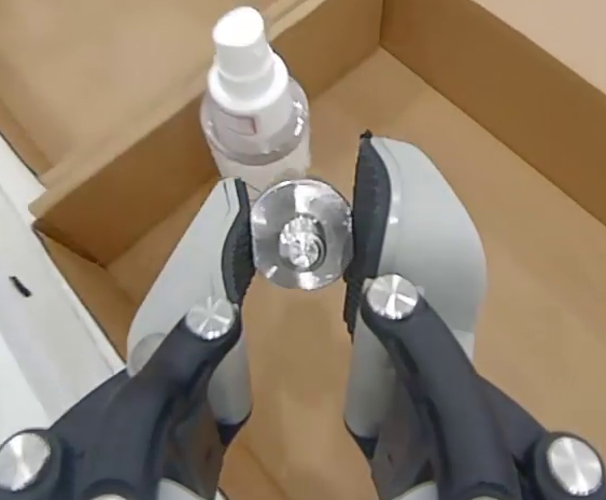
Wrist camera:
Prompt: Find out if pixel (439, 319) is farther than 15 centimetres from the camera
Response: No

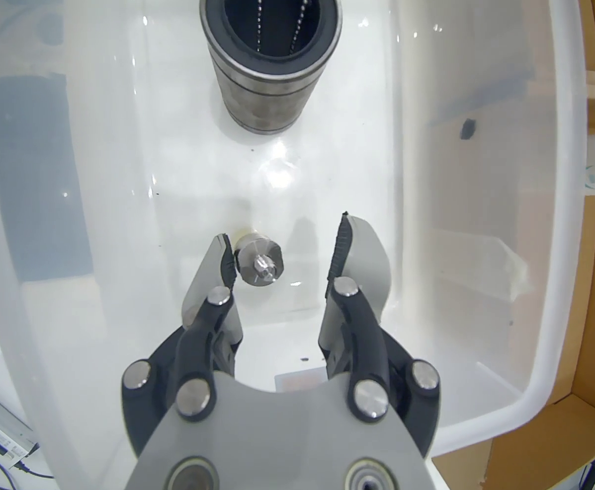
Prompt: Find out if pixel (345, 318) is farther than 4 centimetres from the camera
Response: Yes

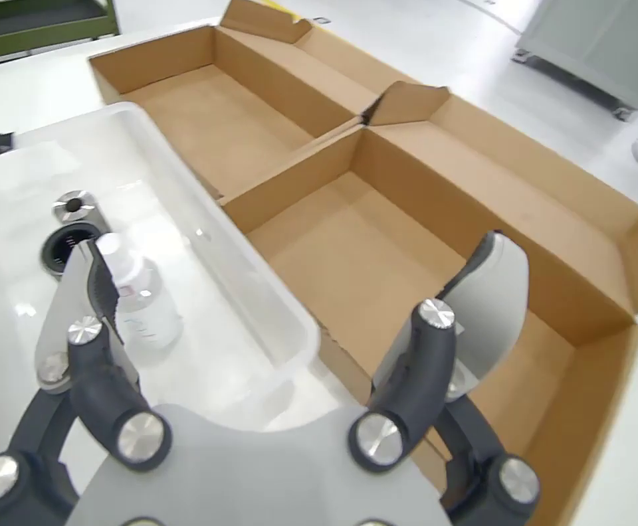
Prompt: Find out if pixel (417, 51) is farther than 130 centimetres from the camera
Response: Yes

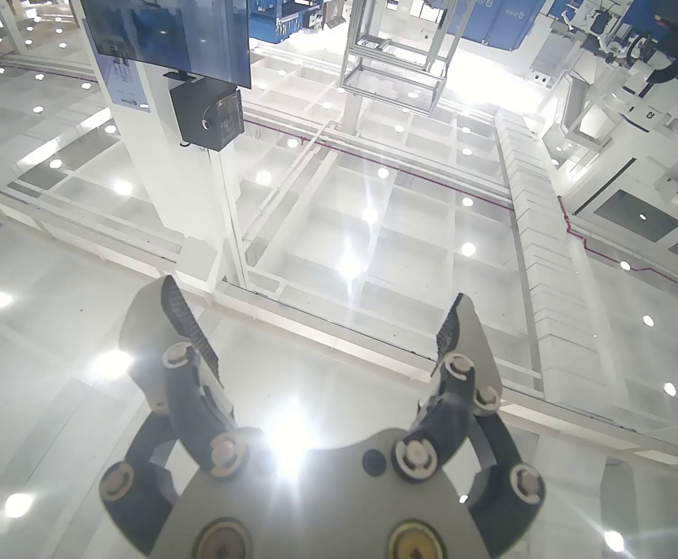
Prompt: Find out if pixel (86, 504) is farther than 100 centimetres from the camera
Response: Yes

